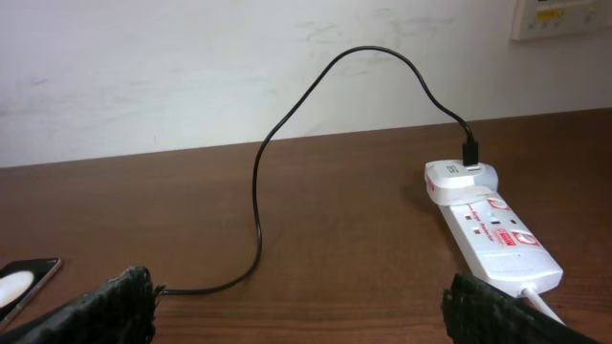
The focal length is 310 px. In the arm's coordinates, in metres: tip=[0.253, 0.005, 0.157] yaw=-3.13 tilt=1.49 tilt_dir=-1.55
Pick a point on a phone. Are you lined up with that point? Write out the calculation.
Phone: at (26, 275)
Going straight down, the gripper lands: below the picture
Offset right in the picture ≈ -0.351 m
Offset up in the picture ≈ 0.186 m
Picture right, in the arm's axes = (cos(yaw), sin(yaw)) = (cos(-3.13), sin(-3.13)) = (-1.000, -0.012)
Picture up, in the arm's axes = (-sin(yaw), cos(yaw)) = (0.012, -1.000)
Move = offset right × picture right + offset up × picture up = -0.351 × (-1.000, -0.012) + 0.186 × (0.012, -1.000) = (0.353, -0.182) m
Goal = tip + move = (0.253, 0.005) + (0.353, -0.182) = (0.606, -0.177) m
Distance to move = √(0.353² + (-0.182)²) = 0.397 m
Lined up (within 0.02 m)? 0.397 ≥ 0.02, so no
